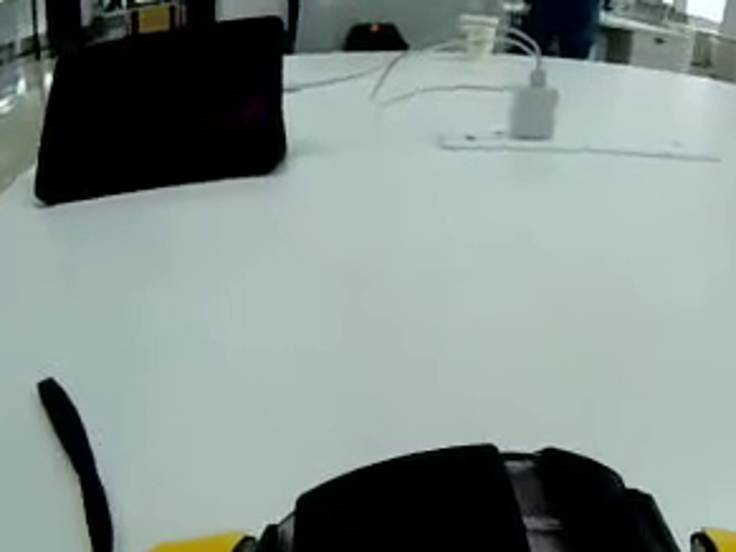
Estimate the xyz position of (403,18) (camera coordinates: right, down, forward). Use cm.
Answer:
(5.3, -55.5, 107.1)

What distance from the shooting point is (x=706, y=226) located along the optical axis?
33.9 cm

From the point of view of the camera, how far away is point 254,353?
243mm

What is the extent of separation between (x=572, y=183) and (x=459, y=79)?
41.9cm

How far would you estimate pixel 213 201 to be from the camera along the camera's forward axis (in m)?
0.393

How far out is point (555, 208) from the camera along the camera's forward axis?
36.2cm

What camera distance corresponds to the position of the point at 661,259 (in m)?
0.298

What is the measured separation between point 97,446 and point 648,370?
0.796 feet

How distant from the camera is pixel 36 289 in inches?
11.88

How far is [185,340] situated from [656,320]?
0.779 ft

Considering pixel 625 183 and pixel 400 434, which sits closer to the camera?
pixel 400 434

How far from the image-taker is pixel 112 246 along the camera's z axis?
1.123 feet

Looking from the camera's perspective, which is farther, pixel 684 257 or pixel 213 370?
pixel 684 257

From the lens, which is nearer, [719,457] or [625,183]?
[719,457]

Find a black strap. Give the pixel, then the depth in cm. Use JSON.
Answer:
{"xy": [79, 462], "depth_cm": 18.5}

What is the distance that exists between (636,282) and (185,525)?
259 millimetres

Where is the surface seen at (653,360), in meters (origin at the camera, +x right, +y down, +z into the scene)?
(0.131, 0.040, 0.220)

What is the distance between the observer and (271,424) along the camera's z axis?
205mm
